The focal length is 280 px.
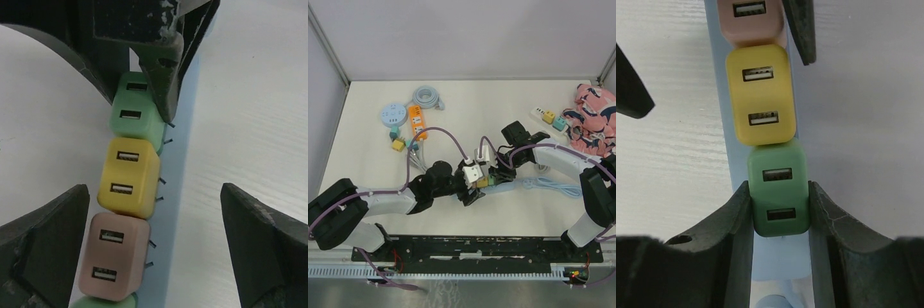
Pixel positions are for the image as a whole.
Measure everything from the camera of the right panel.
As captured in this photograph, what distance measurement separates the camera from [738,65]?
0.366 feet

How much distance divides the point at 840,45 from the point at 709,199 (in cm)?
13.8

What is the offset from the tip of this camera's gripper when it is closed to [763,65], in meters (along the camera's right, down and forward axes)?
(-0.009, -0.053, -0.038)

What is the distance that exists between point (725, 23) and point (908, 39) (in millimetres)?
122

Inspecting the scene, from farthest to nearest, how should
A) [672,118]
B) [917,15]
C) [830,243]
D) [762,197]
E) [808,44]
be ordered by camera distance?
[672,118]
[917,15]
[762,197]
[808,44]
[830,243]

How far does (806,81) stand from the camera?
180 millimetres

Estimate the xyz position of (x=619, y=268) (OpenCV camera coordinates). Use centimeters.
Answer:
(-1.8, 1.3, 3.3)

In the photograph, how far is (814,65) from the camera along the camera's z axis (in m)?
0.178

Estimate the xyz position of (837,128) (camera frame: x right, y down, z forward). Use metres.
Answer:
(0.046, -0.017, 0.184)

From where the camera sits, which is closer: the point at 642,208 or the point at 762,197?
the point at 762,197

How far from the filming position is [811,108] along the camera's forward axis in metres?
0.183

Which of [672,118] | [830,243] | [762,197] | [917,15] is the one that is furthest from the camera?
[672,118]

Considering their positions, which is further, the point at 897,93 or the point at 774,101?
the point at 897,93

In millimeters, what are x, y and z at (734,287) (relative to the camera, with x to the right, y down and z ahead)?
(-9, 36, 75)

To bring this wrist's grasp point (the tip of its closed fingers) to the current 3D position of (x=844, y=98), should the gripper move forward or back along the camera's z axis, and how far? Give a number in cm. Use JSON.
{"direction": "forward", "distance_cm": 3.0}

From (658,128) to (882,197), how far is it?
0.537ft

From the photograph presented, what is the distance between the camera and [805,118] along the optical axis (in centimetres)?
18.5

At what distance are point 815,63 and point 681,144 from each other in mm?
107

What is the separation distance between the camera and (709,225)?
0.088 metres

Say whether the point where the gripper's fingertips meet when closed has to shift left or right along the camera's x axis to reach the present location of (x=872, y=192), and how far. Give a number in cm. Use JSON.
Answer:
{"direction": "right", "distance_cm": 6.6}

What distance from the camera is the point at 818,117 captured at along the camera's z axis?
0.184 metres

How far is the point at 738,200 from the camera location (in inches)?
4.41

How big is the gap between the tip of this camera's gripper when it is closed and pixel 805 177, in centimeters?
3.2

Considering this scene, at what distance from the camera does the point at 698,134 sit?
19.5cm

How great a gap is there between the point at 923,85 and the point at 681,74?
15.9 cm

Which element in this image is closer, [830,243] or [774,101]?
[830,243]

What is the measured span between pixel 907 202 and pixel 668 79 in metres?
0.185
